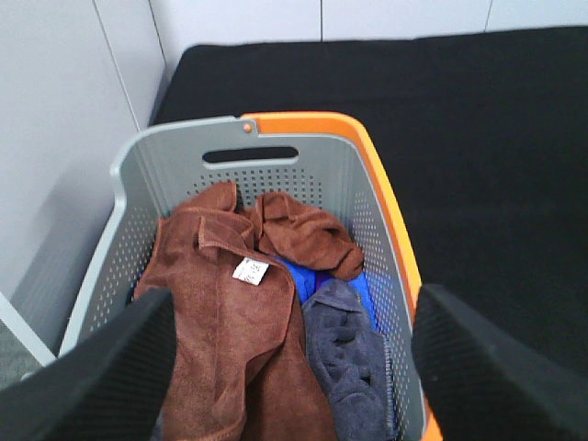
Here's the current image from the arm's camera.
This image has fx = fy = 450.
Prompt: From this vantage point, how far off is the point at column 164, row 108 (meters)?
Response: I'd estimate 0.916 meters.

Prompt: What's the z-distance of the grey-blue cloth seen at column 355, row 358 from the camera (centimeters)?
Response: 41.2 centimeters from the camera.

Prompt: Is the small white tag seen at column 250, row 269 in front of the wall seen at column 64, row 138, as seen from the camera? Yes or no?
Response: Yes.

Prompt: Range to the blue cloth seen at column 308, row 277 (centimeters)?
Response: Depth: 51.3 centimeters.

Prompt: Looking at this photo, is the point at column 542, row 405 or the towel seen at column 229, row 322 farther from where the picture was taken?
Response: My answer is the towel seen at column 229, row 322.

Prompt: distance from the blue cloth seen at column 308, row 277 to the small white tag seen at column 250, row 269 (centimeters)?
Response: roughly 8.6 centimeters

